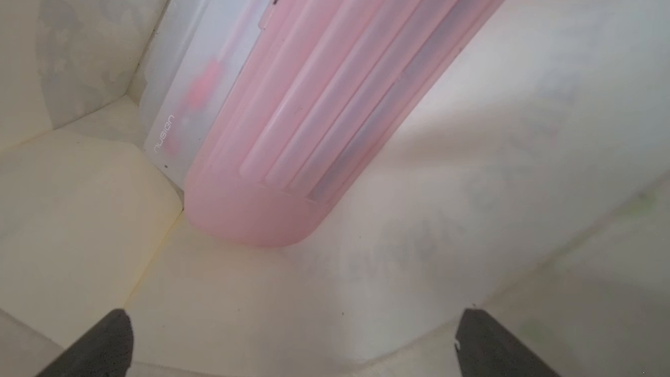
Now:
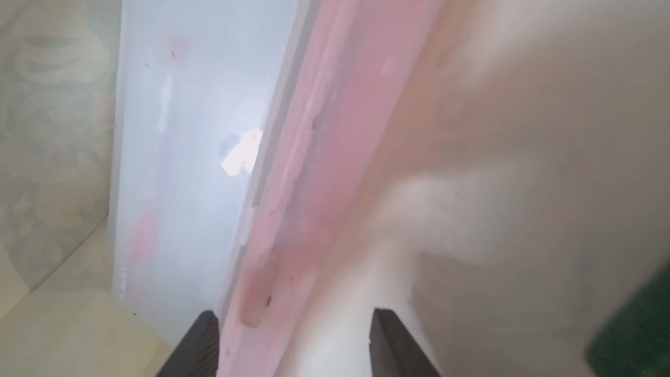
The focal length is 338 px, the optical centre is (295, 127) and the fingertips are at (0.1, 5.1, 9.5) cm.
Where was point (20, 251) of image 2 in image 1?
[50, 84]
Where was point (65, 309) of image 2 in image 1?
[91, 152]
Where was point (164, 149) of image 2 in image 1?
out of view
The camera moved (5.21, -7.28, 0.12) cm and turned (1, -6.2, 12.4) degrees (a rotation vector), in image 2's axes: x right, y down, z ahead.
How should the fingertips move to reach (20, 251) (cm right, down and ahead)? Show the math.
Match in image 1: (50, 84)
Lens distortion: small, but non-square pixels can throw off triangulation
Depth ≈ 21.7 cm
Right of the camera ≈ -17.7 cm
Down from the camera ≈ 7.4 cm
Offset = (right, down, depth) - fingertips = (-17.7, 7.4, 21.7) - (0.1, 5.1, 9.5) = (-17.8, 2.3, 12.2) cm
If I closed now, would that point be between the fingertips? no
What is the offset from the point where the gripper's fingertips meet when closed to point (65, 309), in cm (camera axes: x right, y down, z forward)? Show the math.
Match in image 1: (91, 152)
Lens distortion: small, but non-square pixels can throw off triangulation
Depth ≈ 21.4 cm
Right of the camera ≈ -14.6 cm
Down from the camera ≈ 10.8 cm
Offset = (right, down, depth) - fingertips = (-14.6, 10.8, 21.4) - (0.1, 5.1, 9.5) = (-14.7, 5.7, 11.9) cm
If I closed now, would that point be between the fingertips? no
